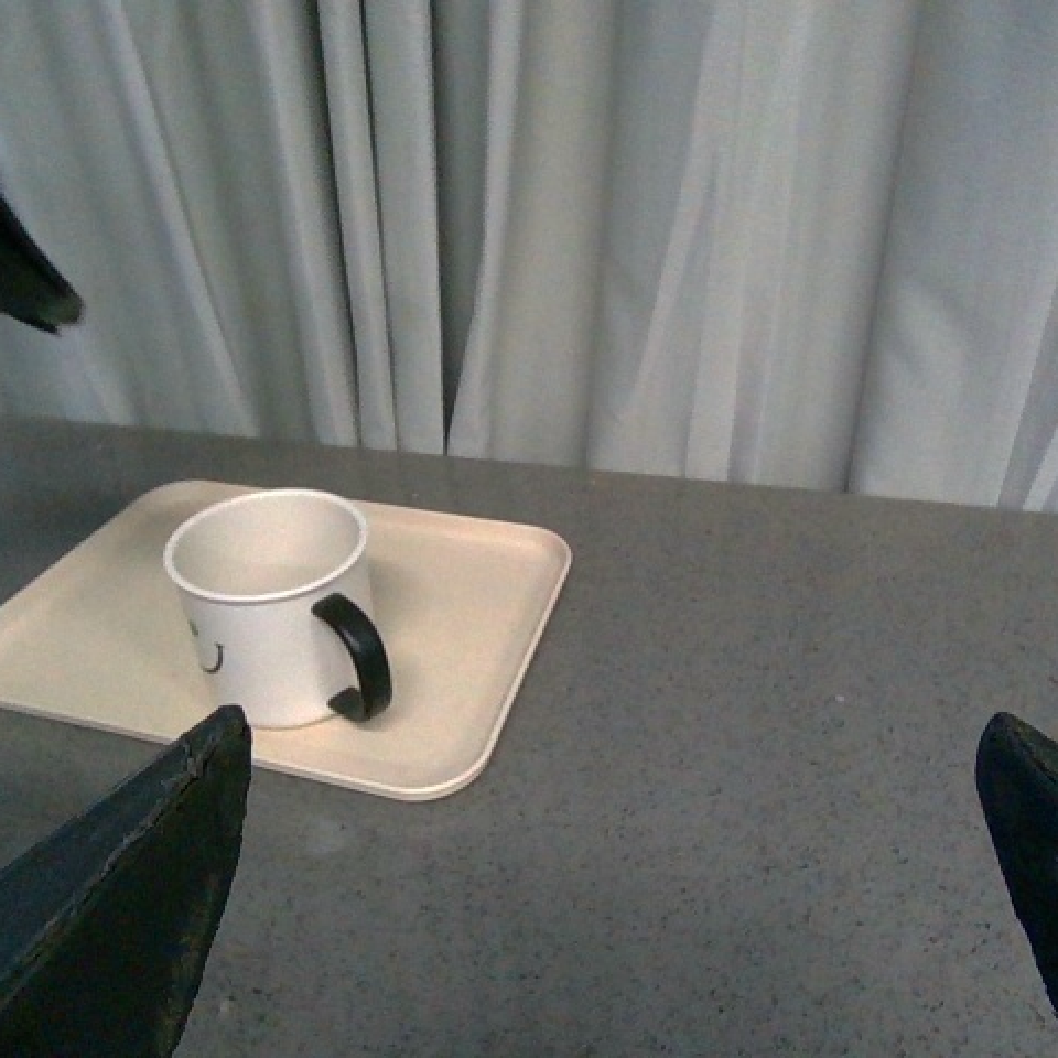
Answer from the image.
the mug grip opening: 3.4 inches
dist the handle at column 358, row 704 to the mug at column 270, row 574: 4.0 inches
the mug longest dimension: 4.9 inches
